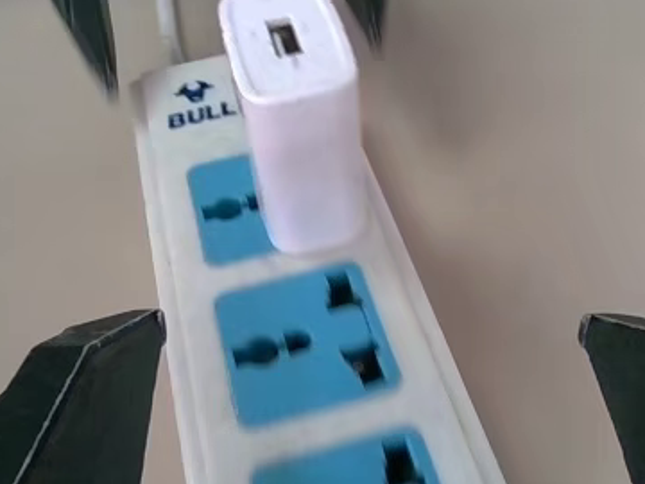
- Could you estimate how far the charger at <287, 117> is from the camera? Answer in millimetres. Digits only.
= 132
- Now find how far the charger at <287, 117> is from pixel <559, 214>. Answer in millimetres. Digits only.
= 114
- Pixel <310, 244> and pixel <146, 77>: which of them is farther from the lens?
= pixel <146, 77>
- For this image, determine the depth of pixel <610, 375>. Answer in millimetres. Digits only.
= 98
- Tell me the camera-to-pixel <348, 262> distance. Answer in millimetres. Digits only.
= 158
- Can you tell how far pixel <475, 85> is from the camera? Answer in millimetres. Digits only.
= 251
